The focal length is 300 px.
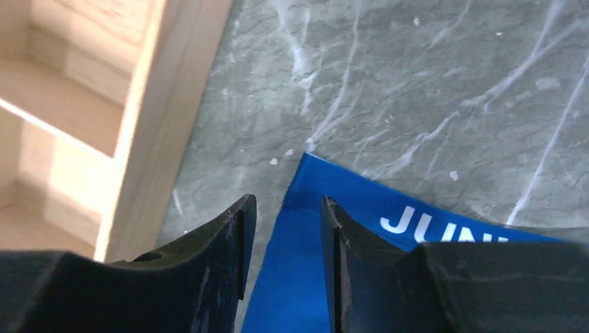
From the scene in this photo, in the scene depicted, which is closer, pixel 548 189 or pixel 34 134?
pixel 548 189

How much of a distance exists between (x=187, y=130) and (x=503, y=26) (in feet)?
0.529

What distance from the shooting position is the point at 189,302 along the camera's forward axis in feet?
0.207

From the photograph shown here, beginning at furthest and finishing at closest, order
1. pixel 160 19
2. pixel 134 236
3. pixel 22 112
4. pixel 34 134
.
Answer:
pixel 34 134 → pixel 134 236 → pixel 22 112 → pixel 160 19

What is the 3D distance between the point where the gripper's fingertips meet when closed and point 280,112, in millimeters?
48

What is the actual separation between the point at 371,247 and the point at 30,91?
7.04 inches

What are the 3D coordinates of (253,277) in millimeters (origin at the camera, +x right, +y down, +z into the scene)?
(-30, 72, 192)

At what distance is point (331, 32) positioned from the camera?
143mm

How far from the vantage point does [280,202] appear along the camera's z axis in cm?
17.5

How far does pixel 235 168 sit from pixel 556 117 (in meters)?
0.159

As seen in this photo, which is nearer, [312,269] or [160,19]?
[160,19]

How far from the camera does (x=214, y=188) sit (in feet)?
0.597

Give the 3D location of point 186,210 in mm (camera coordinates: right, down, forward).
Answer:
(-72, 29, 192)

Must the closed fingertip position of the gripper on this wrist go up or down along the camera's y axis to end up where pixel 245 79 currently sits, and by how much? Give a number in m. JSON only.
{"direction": "up", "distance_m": 0.064}

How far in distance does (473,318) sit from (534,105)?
0.463 feet

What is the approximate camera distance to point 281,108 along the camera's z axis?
0.159 metres

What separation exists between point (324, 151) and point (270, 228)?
5.9 cm

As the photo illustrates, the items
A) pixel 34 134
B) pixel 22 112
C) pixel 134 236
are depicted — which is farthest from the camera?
pixel 34 134

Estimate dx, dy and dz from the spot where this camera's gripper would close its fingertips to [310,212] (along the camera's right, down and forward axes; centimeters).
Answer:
(1.2, 0.8, 1.9)

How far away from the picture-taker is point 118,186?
13.4 centimetres

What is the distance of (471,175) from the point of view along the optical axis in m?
0.147

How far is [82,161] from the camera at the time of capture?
0.194 metres

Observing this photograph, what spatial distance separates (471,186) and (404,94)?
0.057 metres

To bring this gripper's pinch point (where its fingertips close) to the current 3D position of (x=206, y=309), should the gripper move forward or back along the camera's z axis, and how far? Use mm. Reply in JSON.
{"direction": "back", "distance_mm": 75}

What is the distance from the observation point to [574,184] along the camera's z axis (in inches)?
5.44

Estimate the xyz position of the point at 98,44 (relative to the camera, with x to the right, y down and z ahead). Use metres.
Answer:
(-0.113, -0.068, 0.167)

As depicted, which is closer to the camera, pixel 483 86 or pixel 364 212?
pixel 483 86
